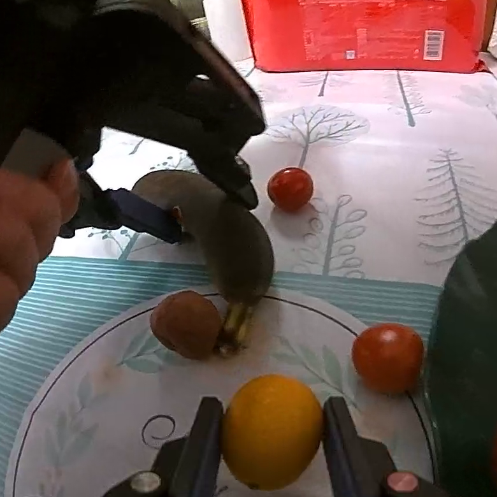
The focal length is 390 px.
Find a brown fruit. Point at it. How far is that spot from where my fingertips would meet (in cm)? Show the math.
Where the fingertips would meet: pixel (274, 414), depth: about 12.9 cm
Brown fruit: pixel (187, 320), depth: about 16.6 cm
Ahead = object depth - fingertip depth = 16.6 - 12.9 = 3.7 cm
Right of the fingertips: about -3.8 cm
Down from the fingertips: about -3.1 cm
Distance = sqrt(ahead^2 + right^2 + down^2) = sqrt(3.7^2 + (-3.8)^2 + (-3.1)^2) = 6.1 cm
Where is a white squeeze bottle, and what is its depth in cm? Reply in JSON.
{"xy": [222, 7], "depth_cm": 41.3}
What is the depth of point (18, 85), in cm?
7.7
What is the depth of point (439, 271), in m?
0.193
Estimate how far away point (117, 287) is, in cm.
22.0
